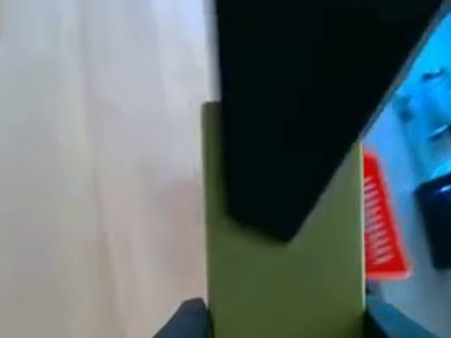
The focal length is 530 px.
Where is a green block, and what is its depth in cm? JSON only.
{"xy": [287, 287], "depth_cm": 9.8}
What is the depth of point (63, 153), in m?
0.30
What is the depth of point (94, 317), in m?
0.28
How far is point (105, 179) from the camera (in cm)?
31.7
